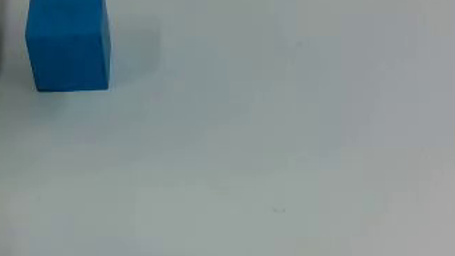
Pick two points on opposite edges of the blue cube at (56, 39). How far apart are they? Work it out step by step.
Physical span ≈ 5.3 cm
Endpoints: (25, 41), (109, 37)
Apparent span = √((109 − 25)² + (41 − 37)²) = 84 px
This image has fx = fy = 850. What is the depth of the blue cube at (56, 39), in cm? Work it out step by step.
Distance = focal length × physical span ÷ apparent span = 850 × 5.3 ÷ 84 = 53.6 cm
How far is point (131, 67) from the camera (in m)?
0.584
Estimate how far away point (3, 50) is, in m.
0.604
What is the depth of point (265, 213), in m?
0.493
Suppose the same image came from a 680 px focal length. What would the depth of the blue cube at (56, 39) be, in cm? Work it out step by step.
Distance = focal length × physical span ÷ apparent span = 680 × 5.3 ÷ 84 = 42.9 cm
